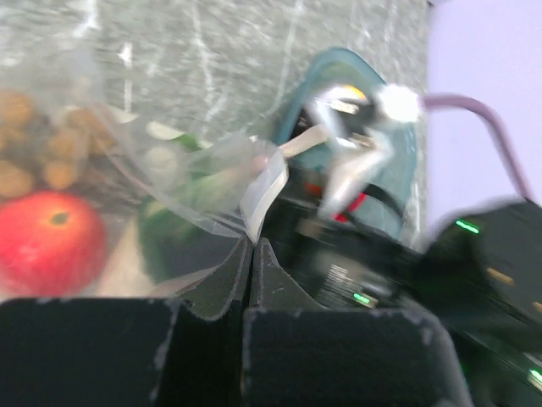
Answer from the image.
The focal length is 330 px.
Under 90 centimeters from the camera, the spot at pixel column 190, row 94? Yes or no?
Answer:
Yes.
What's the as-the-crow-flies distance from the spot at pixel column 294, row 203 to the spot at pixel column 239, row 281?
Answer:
96 millimeters.
